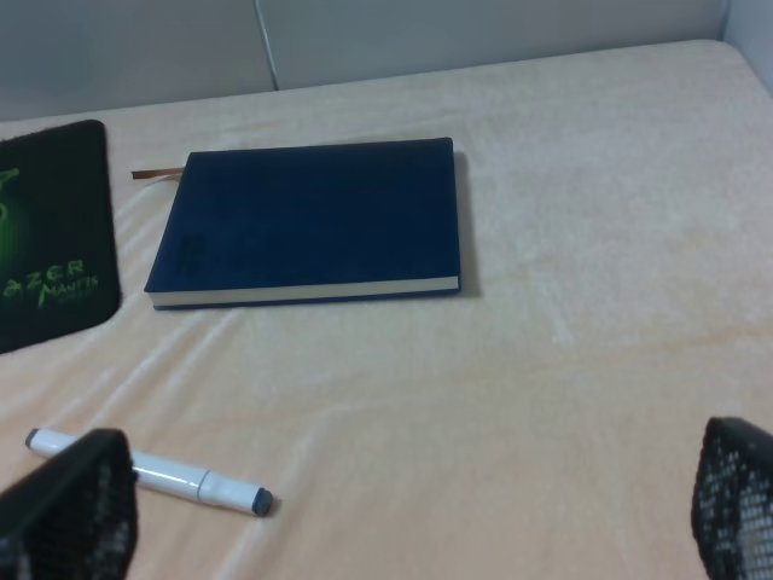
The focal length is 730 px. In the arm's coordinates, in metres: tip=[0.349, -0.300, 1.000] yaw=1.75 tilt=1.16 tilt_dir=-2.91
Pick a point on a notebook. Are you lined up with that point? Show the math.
Notebook: at (329, 222)
Where the gripper would land if lowered vertically: below the image
Gap right in the image ≈ -0.057 m
Gap up in the image ≈ 0.334 m
Image right, in the arm's axes = (cos(yaw), sin(yaw)) = (cos(1.75), sin(1.75)) = (-0.178, 0.984)
Image up, in the arm's axes = (-sin(yaw), cos(yaw)) = (-0.984, -0.178)
Move = gap right × image right + gap up × image up = -0.057 × (-0.178, 0.984) + 0.334 × (-0.984, -0.178) = (-0.319, -0.116) m
New position = tip + move = (0.349, -0.300) + (-0.319, -0.116) = (0.030, -0.416) m
Distance to move = √((-0.319)² + (-0.116)²) = 0.339 m
Lined up (within 0.02 m)? 0.339 ≥ 0.02, so no
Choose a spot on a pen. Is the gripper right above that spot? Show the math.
Pen: at (189, 482)
Where the gripper would land if lowered vertically: below the image
Gap right in the image ≈ -0.125 m
Gap up in the image ≈ 0.136 m
Image right, in the arm's axes = (cos(yaw), sin(yaw)) = (cos(1.75), sin(1.75)) = (-0.178, 0.984)
Image up, in the arm's axes = (-sin(yaw), cos(yaw)) = (-0.984, -0.178)
Move = gap right × image right + gap up × image up = -0.125 × (-0.178, 0.984) + 0.136 × (-0.984, -0.178) = (-0.112, -0.147) m
New position = tip + move = (0.349, -0.300) + (-0.112, -0.147) = (0.237, -0.447) m
Distance to move = √((-0.112)² + (-0.147)²) = 0.185 m
Lined up (within 0.02 m)? 0.185 ≥ 0.02, so no
